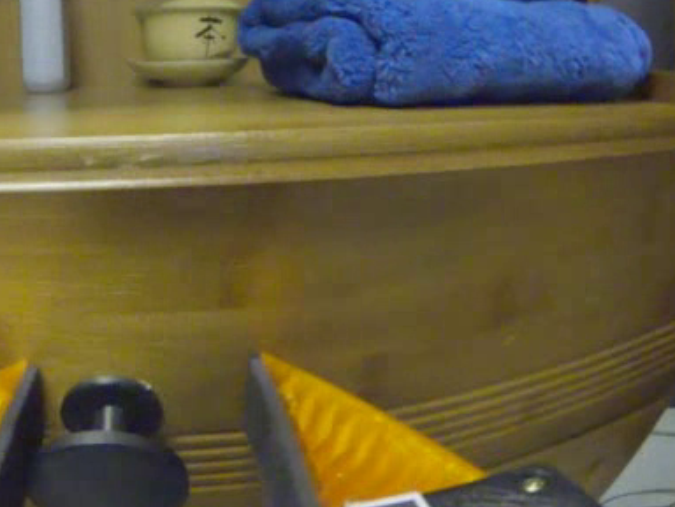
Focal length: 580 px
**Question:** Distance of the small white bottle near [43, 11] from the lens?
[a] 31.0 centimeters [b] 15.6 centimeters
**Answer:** a

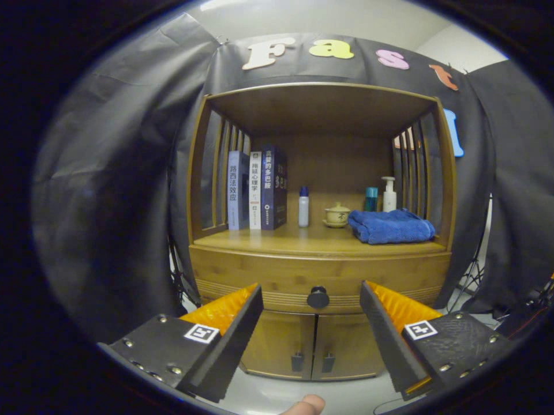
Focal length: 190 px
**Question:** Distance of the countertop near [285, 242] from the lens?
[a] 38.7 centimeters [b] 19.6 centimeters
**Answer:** a

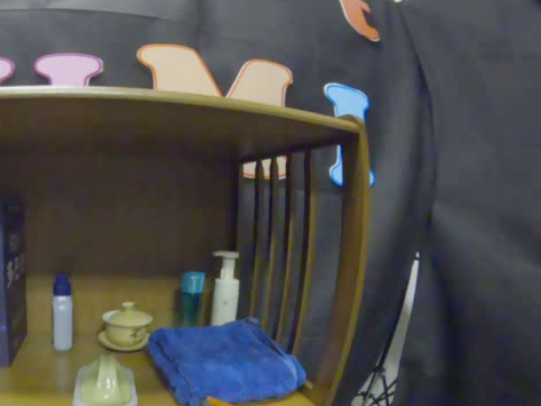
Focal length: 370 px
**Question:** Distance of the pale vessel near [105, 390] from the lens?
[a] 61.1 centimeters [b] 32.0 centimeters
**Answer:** b

